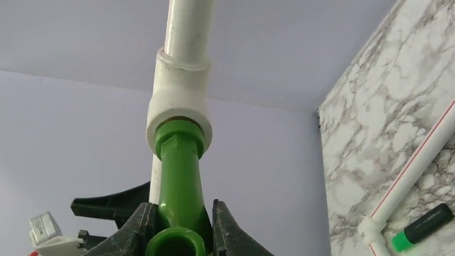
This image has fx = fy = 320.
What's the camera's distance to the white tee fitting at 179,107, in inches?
Around 7 inches

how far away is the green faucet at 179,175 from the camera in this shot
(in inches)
Around 6 inches

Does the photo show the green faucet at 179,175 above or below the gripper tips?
Above

